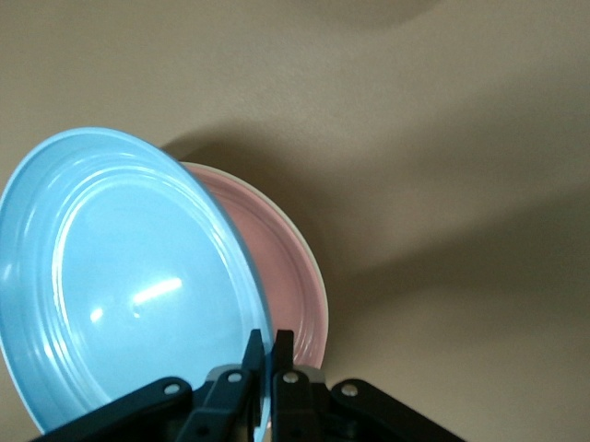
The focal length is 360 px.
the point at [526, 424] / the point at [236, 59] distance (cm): 30
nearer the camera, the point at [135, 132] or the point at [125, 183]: point at [125, 183]
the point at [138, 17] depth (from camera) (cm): 23
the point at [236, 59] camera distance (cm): 22
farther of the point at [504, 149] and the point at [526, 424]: point at [526, 424]
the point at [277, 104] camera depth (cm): 22
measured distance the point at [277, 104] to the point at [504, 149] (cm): 14
